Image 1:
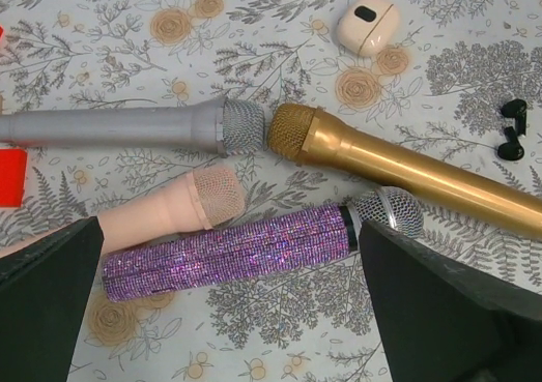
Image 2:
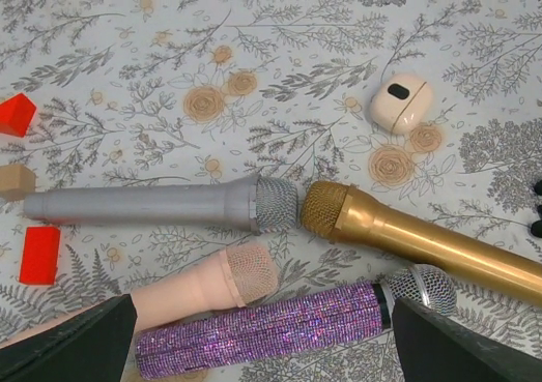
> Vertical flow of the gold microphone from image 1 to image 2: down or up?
down
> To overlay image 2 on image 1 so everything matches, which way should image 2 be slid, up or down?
up
